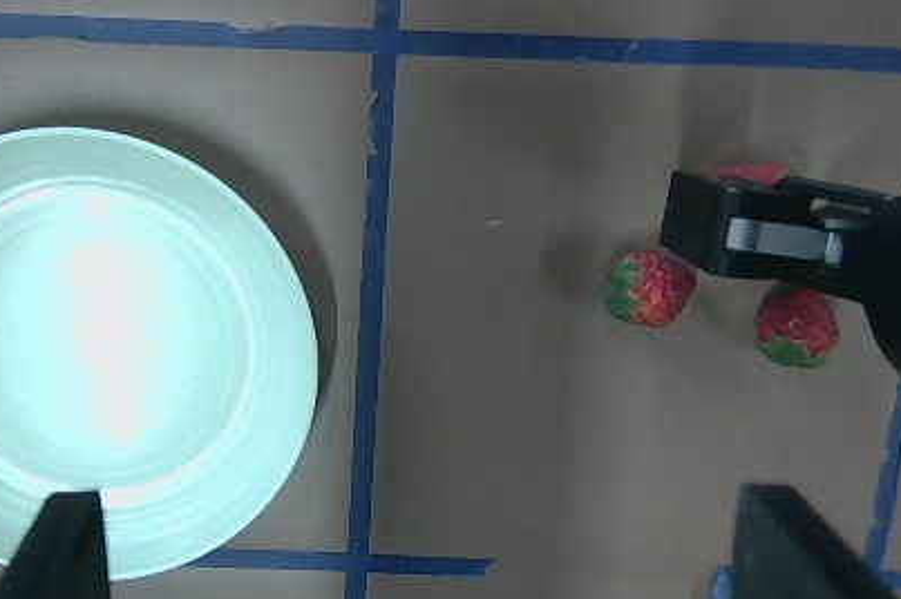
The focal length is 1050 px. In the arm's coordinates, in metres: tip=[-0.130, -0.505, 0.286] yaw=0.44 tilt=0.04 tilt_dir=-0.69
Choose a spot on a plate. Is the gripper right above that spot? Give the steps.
Plate: at (72, 314)
Where the gripper would land: (373, 192)
Offset right in the image ≈ -0.129 m
Offset up in the image ≈ -0.050 m
Image right, in the arm's axes = (cos(yaw), sin(yaw)) = (cos(0.44), sin(0.44)) = (0.905, 0.426)
Image up, in the arm's axes = (-sin(yaw), cos(yaw)) = (-0.426, 0.905)
Move = offset right × image right + offset up × image up = -0.129 × (0.905, 0.426) + (-0.050) × (-0.426, 0.905) = (-0.095, -0.100) m
Goal = tip + move = (-0.130, -0.505) + (-0.095, -0.100) = (-0.225, -0.605) m
Length of the move = √((-0.095)² + (-0.100)²) = 0.138 m
Lined up (within 0.02 m)? 0.138 ≥ 0.02, so no
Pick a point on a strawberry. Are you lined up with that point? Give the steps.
Strawberry: at (649, 284)
Where the gripper would land: (373, 192)
Offset right in the image ≈ 0.110 m
Offset up in the image ≈ -0.034 m
Image right, in the arm's axes = (cos(yaw), sin(yaw)) = (cos(0.44), sin(0.44)) = (0.905, 0.426)
Image up, in the arm's axes = (-sin(yaw), cos(yaw)) = (-0.426, 0.905)
Move = offset right × image right + offset up × image up = 0.110 × (0.905, 0.426) + (-0.034) × (-0.426, 0.905) = (0.114, 0.016) m
Goal = tip + move = (-0.130, -0.505) + (0.114, 0.016) = (-0.016, -0.489) m
Length of the move = √(0.114² + 0.016²) = 0.115 m
Lined up (within 0.02 m)? 0.115 ≥ 0.02, so no
